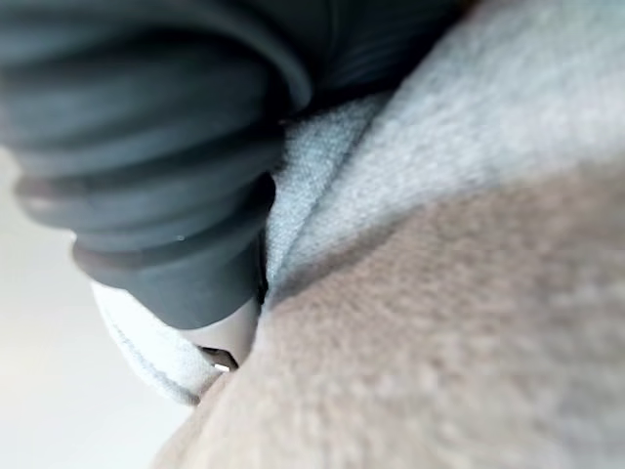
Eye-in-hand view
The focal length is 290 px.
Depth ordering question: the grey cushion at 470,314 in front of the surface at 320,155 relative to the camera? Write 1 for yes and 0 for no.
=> 1
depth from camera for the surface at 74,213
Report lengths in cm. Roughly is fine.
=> About 5 cm.
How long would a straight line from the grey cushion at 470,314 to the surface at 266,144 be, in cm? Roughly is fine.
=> About 4 cm.
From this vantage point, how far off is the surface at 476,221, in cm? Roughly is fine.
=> About 5 cm.
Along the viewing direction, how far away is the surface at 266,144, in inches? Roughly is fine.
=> About 2 in.
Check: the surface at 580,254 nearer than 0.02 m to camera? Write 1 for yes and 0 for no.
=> 0
